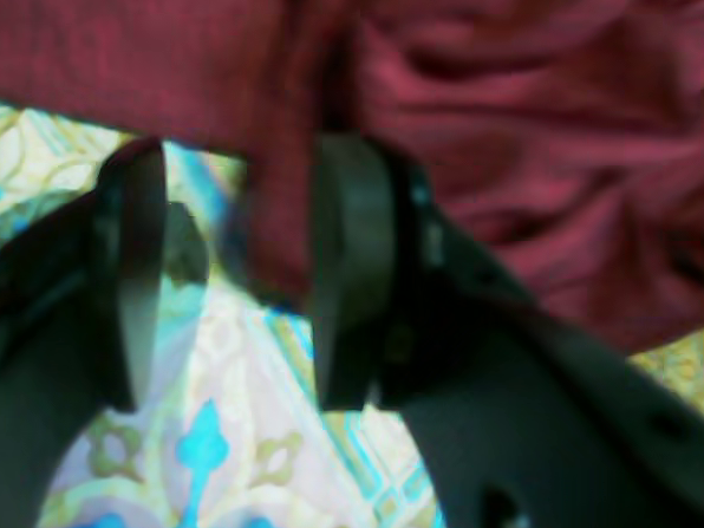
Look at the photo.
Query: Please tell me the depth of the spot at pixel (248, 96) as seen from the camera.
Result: 0.162 m
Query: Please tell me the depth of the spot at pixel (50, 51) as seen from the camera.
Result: 0.132 m
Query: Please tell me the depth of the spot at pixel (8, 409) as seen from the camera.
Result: 0.074 m
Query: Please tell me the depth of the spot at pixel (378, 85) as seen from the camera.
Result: 0.175 m
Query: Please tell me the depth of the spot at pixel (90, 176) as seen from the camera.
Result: 0.139 m
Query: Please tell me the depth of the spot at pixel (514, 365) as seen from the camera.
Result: 0.075 m
